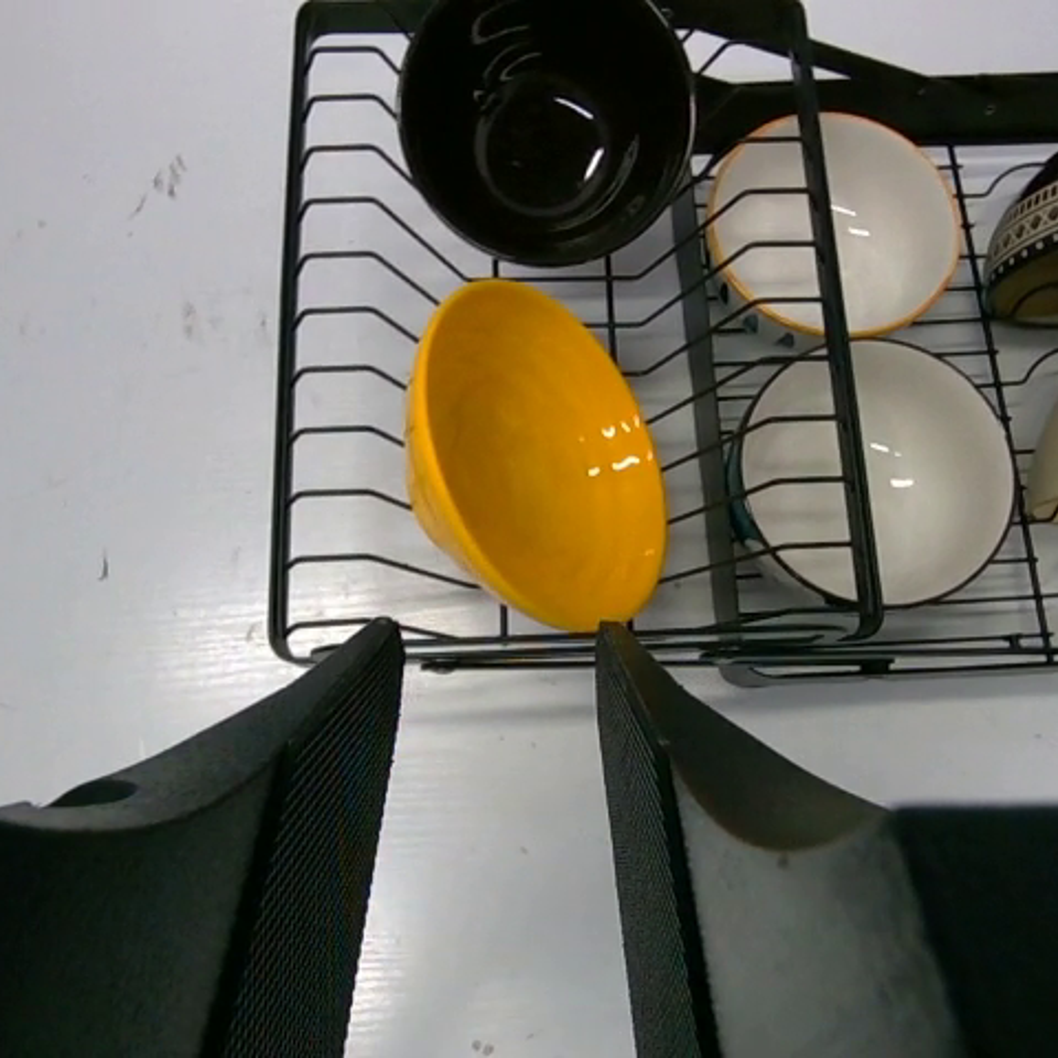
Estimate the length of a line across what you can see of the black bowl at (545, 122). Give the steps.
Real size ≈ 11.1 cm
Edges: (400, 133), (693, 133)
Apparent size = 693 - 400 = 293 px
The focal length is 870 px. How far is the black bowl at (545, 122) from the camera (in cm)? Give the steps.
Depth = focal length * real size / apparent size = 870 * 11.1 / 293 = 33.0 cm
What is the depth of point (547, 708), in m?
0.406
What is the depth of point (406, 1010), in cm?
37.6
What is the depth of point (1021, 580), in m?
0.408
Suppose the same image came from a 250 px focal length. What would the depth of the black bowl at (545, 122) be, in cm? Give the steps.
Depth = focal length * real size / apparent size = 250 * 11.1 / 293 = 9.5 cm
